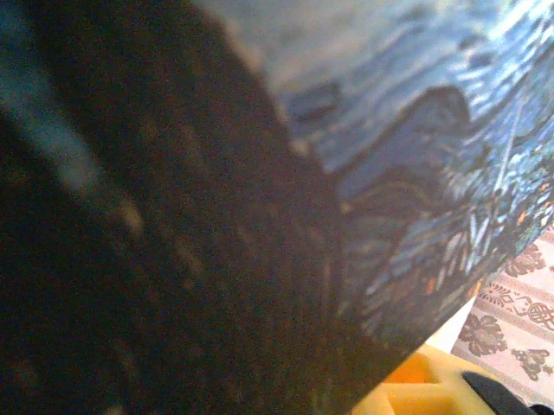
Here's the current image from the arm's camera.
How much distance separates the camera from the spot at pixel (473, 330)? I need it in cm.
54.8
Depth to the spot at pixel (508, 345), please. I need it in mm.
517
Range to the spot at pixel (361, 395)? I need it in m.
0.054
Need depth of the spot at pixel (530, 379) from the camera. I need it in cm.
49.1
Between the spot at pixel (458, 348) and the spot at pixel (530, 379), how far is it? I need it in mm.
97
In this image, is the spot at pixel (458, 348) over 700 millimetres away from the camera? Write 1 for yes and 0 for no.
0
